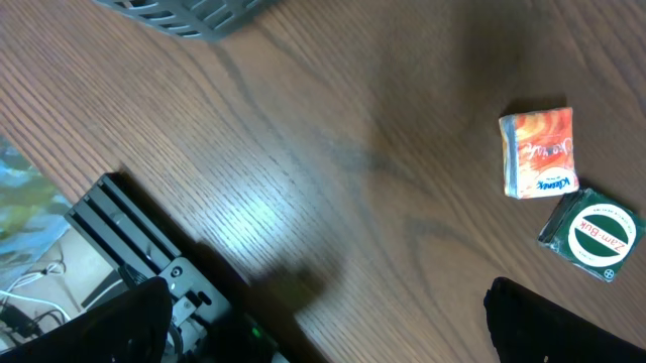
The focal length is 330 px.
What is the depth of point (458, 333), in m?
0.318
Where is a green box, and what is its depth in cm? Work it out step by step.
Pixel: (593, 231)
Endpoints: (574, 264), (611, 199)
Apparent span = sqrt((611 - 574)^2 + (264 - 199)^2) = 75 px
Physical span: about 6.4 cm
Distance = focal length * physical span / apparent span = 330 * 6.4 / 75 = 28.2 cm
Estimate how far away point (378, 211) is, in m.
0.313
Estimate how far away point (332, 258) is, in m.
0.318
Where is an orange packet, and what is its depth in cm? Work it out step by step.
Pixel: (537, 131)
Endpoints: (534, 112), (542, 196)
Apparent span = sqrt((542 - 534)^2 + (196 - 112)^2) = 84 px
Physical span: about 7.2 cm
Distance = focal length * physical span / apparent span = 330 * 7.2 / 84 = 28.3 cm
